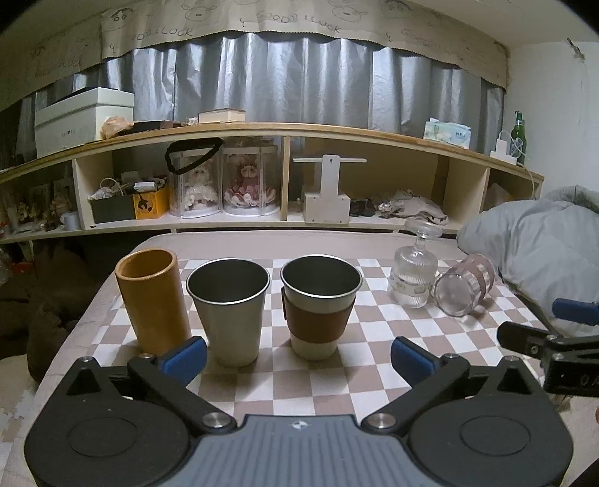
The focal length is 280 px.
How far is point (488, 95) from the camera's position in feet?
2.954

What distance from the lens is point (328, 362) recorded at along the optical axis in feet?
1.036

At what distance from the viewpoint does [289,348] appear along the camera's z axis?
33.3 centimetres

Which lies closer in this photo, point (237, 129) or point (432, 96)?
point (237, 129)

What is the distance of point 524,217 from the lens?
0.597 m

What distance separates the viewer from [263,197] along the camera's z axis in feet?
2.723

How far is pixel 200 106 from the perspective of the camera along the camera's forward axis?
0.904m

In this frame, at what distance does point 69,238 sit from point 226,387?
952mm

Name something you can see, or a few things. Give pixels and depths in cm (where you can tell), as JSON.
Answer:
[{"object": "grey duvet", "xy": [539, 244]}, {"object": "orange cylinder cup", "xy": [154, 300], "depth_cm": 24.7}, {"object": "brown sleeve", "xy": [319, 326], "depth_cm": 28.0}, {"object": "stemmed glass", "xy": [412, 275]}, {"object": "steel cup", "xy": [229, 304], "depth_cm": 23.8}, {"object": "ribbed clear glass cup", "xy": [466, 283]}]

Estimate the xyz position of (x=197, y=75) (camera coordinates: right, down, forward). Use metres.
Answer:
(-0.394, -0.771, 0.835)

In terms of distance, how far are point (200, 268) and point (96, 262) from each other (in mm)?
845

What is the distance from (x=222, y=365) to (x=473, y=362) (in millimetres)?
321

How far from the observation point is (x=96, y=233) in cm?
75.6

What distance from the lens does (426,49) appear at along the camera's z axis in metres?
0.781

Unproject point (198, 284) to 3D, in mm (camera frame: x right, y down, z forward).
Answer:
(-105, 11, 280)

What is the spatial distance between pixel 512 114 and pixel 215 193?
137.4 cm

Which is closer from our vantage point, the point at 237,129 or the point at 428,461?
the point at 428,461

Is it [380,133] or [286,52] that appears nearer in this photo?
[380,133]
